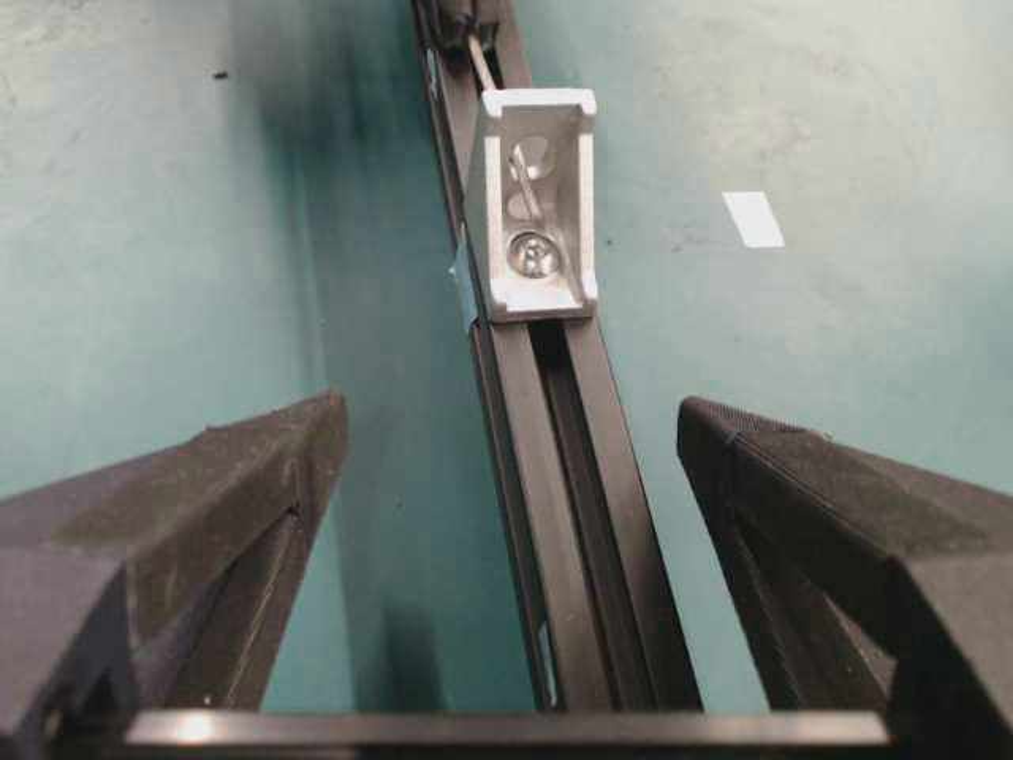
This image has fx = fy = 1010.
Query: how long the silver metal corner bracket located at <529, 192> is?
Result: From one end to the other, the silver metal corner bracket located at <529, 192> is roughly 3.8 cm.
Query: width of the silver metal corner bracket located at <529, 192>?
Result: The silver metal corner bracket located at <529, 192> is roughly 2.2 cm across.
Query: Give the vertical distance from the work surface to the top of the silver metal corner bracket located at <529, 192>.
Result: Measured up from the work surface, the highest point of the silver metal corner bracket located at <529, 192> is at 6.3 cm.
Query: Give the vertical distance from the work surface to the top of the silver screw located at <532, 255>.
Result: The top of the silver screw located at <532, 255> is 4.0 cm above the work surface.
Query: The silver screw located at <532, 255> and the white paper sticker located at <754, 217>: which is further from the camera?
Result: Of the silver screw located at <532, 255> and the white paper sticker located at <754, 217>, the one sitting further away is the white paper sticker.
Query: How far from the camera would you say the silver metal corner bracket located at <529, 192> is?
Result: From the lens, the silver metal corner bracket located at <529, 192> is about 17.8 cm away.
